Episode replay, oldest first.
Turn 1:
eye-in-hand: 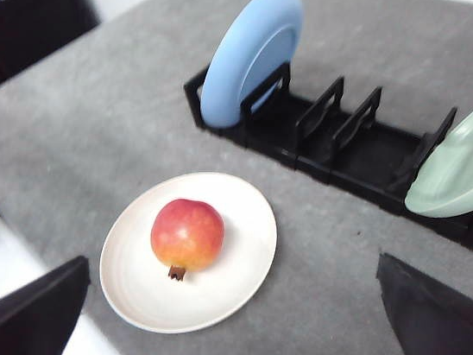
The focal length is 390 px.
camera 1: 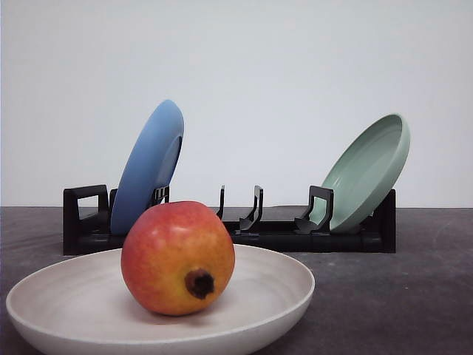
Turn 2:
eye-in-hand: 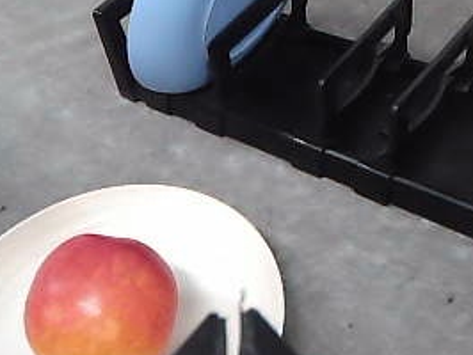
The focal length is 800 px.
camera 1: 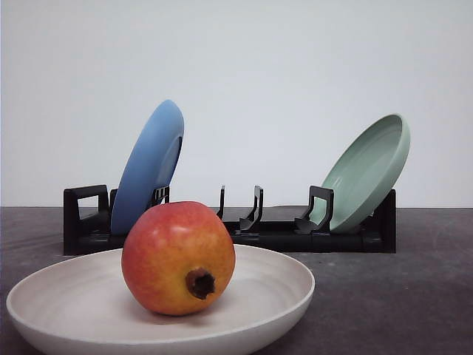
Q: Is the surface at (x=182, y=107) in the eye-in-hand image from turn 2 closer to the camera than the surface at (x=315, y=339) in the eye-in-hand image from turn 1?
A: nope
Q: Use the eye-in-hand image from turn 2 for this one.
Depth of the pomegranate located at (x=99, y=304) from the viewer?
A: approx. 16 inches
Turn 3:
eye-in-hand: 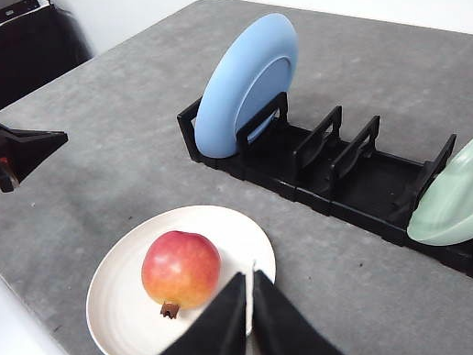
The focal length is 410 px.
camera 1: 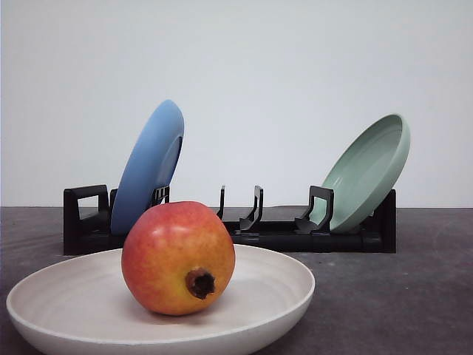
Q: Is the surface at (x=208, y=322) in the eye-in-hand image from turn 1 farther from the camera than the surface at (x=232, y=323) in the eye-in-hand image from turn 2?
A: nope
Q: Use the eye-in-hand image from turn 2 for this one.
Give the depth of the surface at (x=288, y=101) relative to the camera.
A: approx. 22 inches
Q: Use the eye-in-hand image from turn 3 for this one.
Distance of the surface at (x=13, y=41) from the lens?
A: approx. 63 inches
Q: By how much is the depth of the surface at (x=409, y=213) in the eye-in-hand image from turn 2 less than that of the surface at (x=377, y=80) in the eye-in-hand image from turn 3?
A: 7 inches
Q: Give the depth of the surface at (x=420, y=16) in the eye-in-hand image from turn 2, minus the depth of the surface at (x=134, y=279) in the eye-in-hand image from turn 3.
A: 6 inches
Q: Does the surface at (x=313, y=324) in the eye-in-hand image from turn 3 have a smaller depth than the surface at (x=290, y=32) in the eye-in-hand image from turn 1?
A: yep
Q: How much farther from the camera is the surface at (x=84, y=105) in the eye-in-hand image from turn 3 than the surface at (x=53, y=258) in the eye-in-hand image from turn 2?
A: 15 inches
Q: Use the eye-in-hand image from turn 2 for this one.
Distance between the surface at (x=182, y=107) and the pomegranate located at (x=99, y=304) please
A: approx. 9 inches
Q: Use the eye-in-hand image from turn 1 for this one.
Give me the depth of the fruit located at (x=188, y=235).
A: approx. 15 inches
